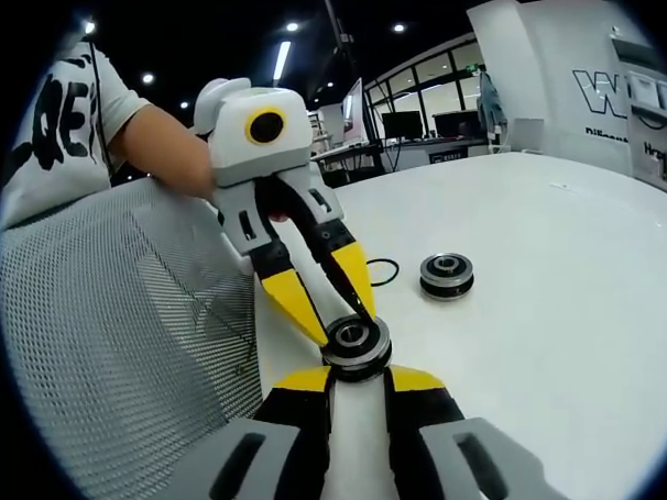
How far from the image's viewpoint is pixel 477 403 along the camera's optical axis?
0.078m

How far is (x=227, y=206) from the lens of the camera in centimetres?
15.0

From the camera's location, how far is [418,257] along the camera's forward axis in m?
0.216

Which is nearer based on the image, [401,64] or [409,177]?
[409,177]

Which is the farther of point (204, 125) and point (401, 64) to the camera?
point (401, 64)

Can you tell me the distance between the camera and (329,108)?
4262 mm

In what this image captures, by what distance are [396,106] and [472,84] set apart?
1.862 m

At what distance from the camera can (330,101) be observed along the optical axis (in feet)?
13.997

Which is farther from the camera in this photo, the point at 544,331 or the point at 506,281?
the point at 506,281

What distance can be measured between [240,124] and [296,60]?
12.432 feet

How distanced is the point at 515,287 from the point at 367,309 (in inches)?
4.73

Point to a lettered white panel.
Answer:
(604, 87)

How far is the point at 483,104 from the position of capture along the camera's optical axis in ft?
5.168

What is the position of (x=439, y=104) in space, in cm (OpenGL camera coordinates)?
(167.5, 240.1, -296.5)

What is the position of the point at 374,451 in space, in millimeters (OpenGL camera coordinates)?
(17, -92, -75)

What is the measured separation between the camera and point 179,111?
9.201 ft

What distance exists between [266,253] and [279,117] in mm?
90

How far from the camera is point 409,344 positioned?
5.09 inches
